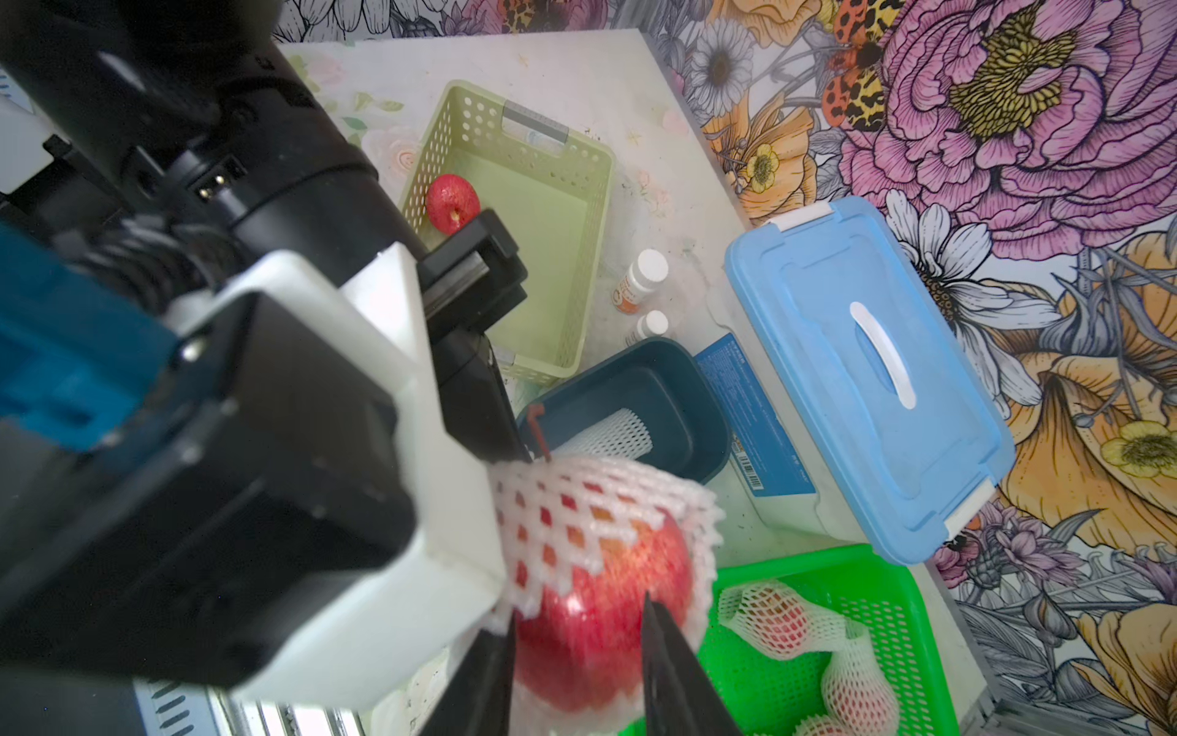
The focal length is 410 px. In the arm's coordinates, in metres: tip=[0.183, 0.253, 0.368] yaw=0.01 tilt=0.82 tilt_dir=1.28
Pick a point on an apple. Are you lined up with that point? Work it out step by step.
Apple: at (605, 586)
Going straight down, the gripper lands at: (577, 618)
Offset right in the image ≈ 0.007 m
Offset up in the image ≈ 0.006 m
Image right, in the arm's axes = (cos(yaw), sin(yaw)) = (cos(0.01), sin(0.01)) = (1.000, 0.010)
Image up, in the arm's axes = (-sin(yaw), cos(yaw)) = (-0.010, 1.000)
Move = offset right * image right + offset up * image up = 0.007 * (1.000, 0.010) + 0.006 * (-0.010, 1.000) = (0.007, 0.006) m
Goal = tip + move = (0.183, 0.253) + (0.007, 0.006) = (0.190, 0.259) m
Length of the move = sqrt(0.007^2 + 0.006^2) = 0.009 m
Lined up (within 0.02 m)? 0.009 < 0.02, so yes
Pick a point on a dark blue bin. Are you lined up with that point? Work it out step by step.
Dark blue bin: at (707, 395)
Going straight down, the gripper lands at: (577, 618)
Offset right in the image ≈ 0.257 m
Offset up in the image ≈ 0.159 m
Image right, in the arm's axes = (cos(yaw), sin(yaw)) = (cos(0.01), sin(0.01)) = (1.000, 0.010)
Image up, in the arm's axes = (-sin(yaw), cos(yaw)) = (-0.010, 1.000)
Move = offset right * image right + offset up * image up = 0.257 * (1.000, 0.010) + 0.159 * (-0.010, 1.000) = (0.255, 0.162) m
Goal = tip + move = (0.183, 0.253) + (0.255, 0.162) = (0.438, 0.415) m
Length of the move = sqrt(0.255^2 + 0.162^2) = 0.302 m
Lined up (within 0.02 m)? 0.302 >= 0.02, so no
